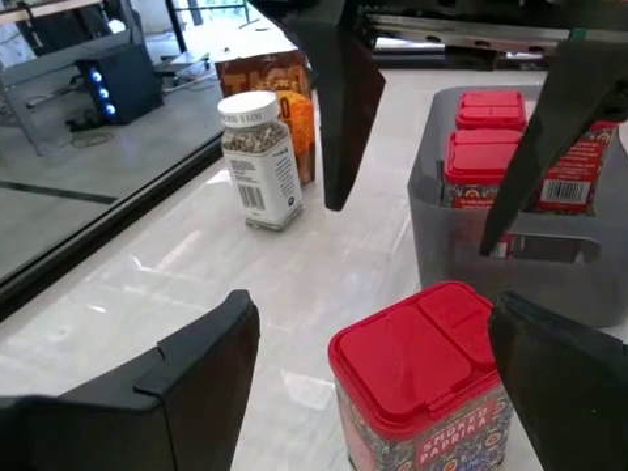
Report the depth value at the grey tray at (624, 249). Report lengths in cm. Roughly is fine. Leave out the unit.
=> 20
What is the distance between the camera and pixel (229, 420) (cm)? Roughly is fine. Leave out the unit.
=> 9
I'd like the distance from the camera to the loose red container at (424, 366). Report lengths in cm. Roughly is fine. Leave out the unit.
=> 14
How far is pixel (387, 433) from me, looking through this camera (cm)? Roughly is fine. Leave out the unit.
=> 13
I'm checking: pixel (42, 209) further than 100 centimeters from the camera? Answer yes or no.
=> Yes.
